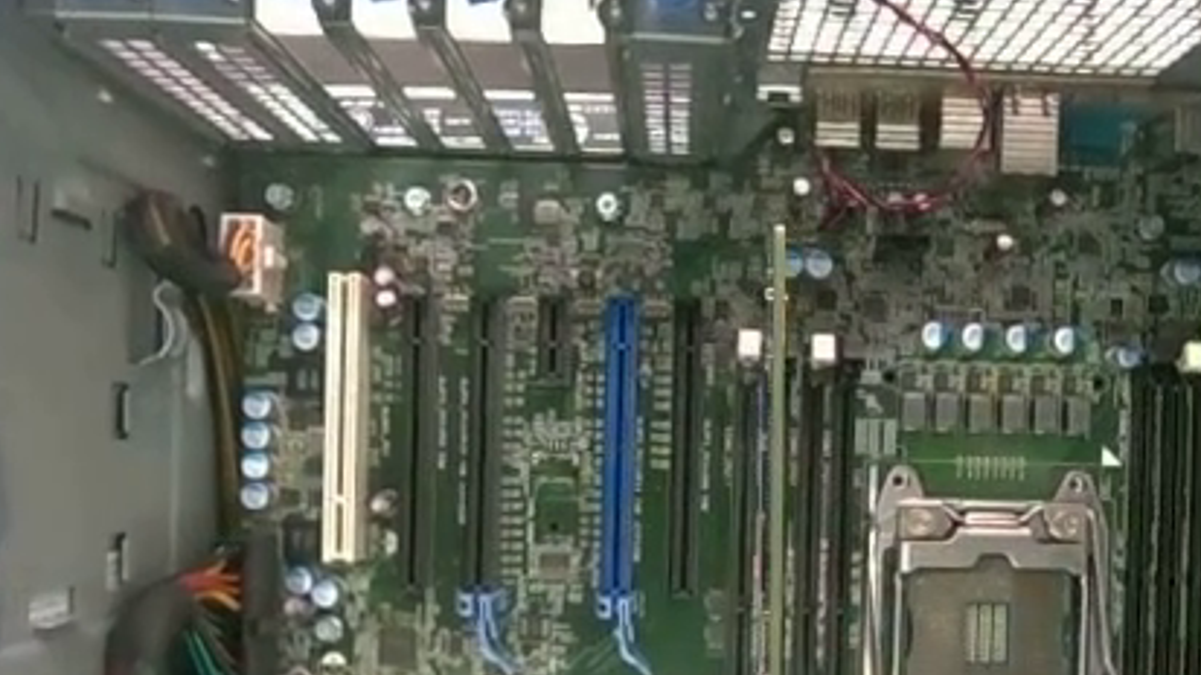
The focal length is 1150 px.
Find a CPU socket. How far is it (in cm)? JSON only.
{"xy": [990, 664], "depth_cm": 35.8}
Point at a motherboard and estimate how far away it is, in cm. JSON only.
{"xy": [542, 391], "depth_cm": 35.3}
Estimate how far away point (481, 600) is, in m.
0.340
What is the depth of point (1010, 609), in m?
0.358
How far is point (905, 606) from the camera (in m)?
0.356
